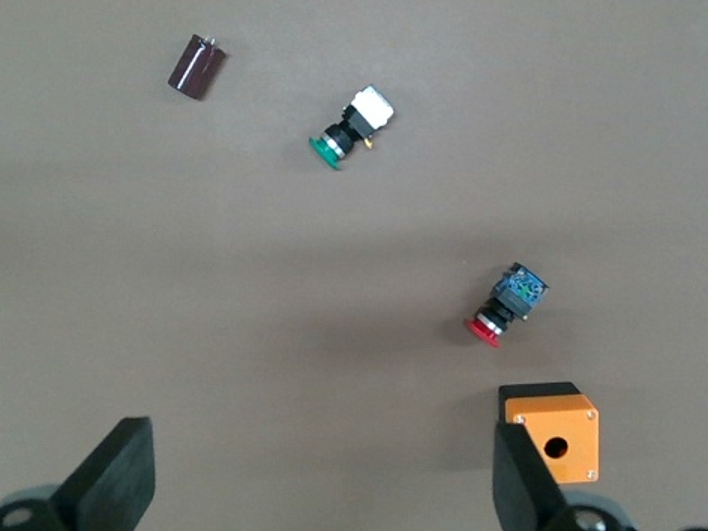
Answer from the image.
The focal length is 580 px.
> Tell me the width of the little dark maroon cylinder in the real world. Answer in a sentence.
The width across the little dark maroon cylinder works out to 33 millimetres.
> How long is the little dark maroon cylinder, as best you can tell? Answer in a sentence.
Lengthwise, the little dark maroon cylinder comes in at around 55 millimetres.
